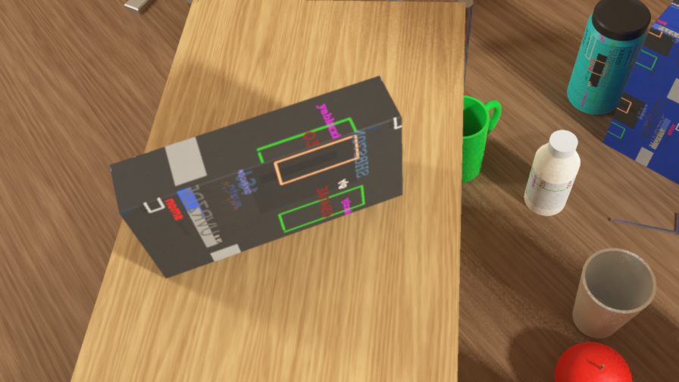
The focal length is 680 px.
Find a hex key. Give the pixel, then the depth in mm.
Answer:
[650,227], 811 mm

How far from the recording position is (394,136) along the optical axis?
40.9 cm

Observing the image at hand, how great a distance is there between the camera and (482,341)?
75.8 centimetres

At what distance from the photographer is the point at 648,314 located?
0.758m

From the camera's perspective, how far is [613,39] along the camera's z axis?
79.2 centimetres

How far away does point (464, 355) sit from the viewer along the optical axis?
2.465ft

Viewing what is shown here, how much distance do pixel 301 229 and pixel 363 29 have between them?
0.193m

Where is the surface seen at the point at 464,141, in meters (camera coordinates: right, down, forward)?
(0.146, -0.058, 0.794)

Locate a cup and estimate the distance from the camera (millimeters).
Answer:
(613, 289), 744 millimeters

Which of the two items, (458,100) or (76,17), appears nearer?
(458,100)

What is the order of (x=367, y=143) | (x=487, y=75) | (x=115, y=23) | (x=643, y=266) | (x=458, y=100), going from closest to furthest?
(x=367, y=143)
(x=458, y=100)
(x=643, y=266)
(x=487, y=75)
(x=115, y=23)

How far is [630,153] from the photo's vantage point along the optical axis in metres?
0.862

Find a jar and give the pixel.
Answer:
(608, 54)

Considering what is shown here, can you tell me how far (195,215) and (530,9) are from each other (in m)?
0.778

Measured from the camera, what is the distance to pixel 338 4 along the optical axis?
0.576 metres

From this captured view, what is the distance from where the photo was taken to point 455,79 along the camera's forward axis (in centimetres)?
52.2

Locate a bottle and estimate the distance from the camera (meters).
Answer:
[552,174], 0.763 meters

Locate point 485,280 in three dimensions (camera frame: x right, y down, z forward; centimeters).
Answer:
(17.2, 10.6, 79.6)

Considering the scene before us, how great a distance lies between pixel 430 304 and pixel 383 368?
5.1 cm

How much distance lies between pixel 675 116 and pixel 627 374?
301 millimetres

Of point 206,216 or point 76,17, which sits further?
point 76,17
